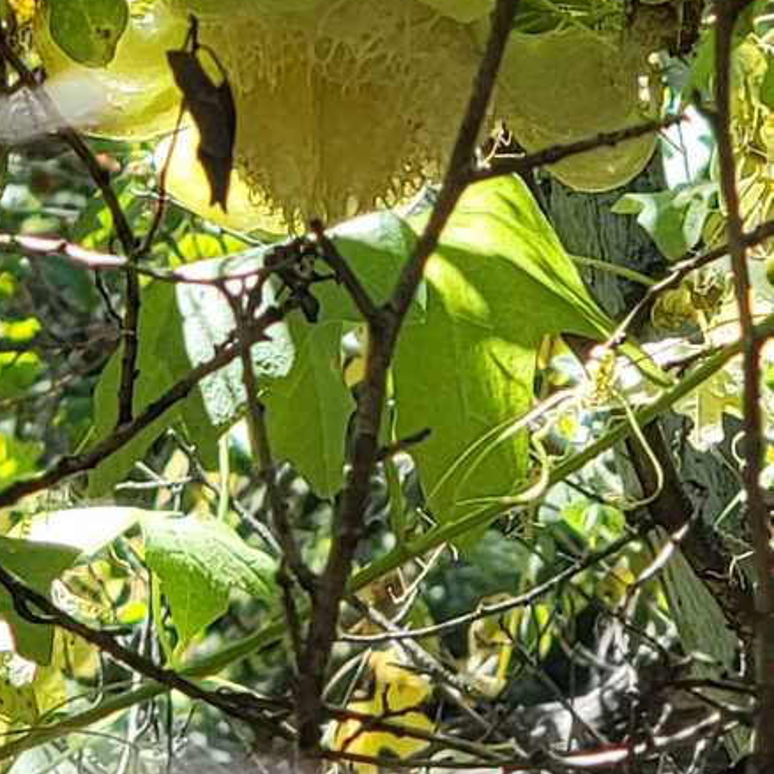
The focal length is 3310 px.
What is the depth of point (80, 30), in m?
0.45
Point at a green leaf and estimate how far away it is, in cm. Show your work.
Location: (483, 345)
Opposite edges: (444, 518), (522, 182)
Span in the image = √((522 − 444)² + (518 − 182)²) = 345 px
Physical span ≈ 5.5 cm
Distance from the camera = focal length × physical span ÷ span in the image = 3310 × 5.5 ÷ 345 = 52.8 cm
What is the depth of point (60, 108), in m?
0.48
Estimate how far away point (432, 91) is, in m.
0.46
